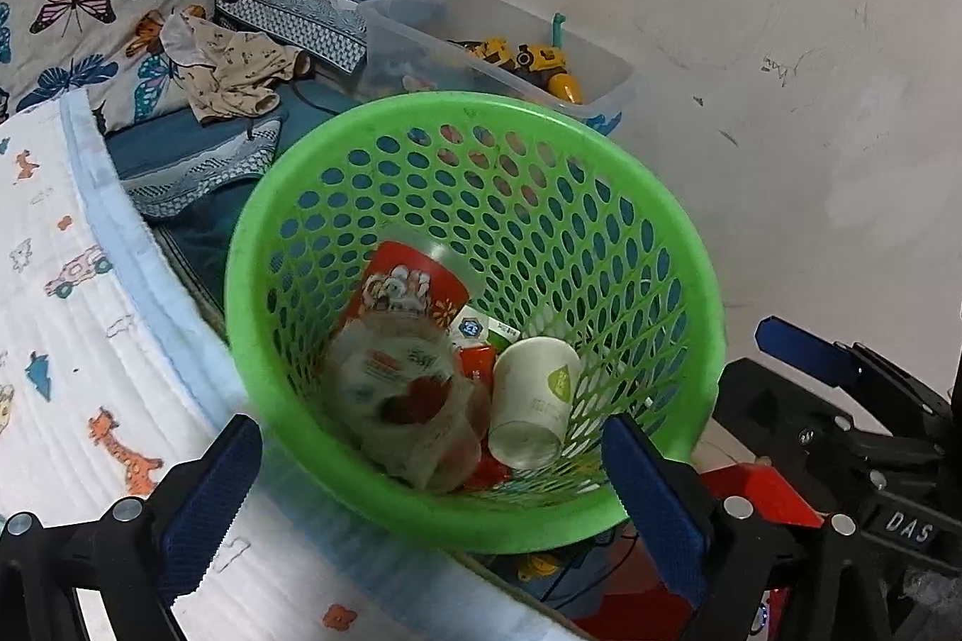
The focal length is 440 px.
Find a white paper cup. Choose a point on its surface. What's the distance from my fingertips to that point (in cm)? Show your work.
Where the fingertips would meet: at (427, 411), depth ≈ 13.1 cm
White paper cup: at (533, 403), depth ≈ 28.1 cm
Ahead = object depth − fingertip depth = 28.1 − 13.1 = 15.0 cm
Right of the fingertips ≈ 7.1 cm
Down from the fingertips ≈ 3.6 cm
Distance = √(ahead² + right² + down²) = √(15.0² + 7.1² + 3.6²) = 17.0 cm
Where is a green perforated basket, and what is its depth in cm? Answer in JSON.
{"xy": [471, 101], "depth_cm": 27.2}
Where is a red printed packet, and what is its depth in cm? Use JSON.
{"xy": [412, 290], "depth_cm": 28.5}
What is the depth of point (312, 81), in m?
0.88
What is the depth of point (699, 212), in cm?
73.6
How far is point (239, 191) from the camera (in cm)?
64.6
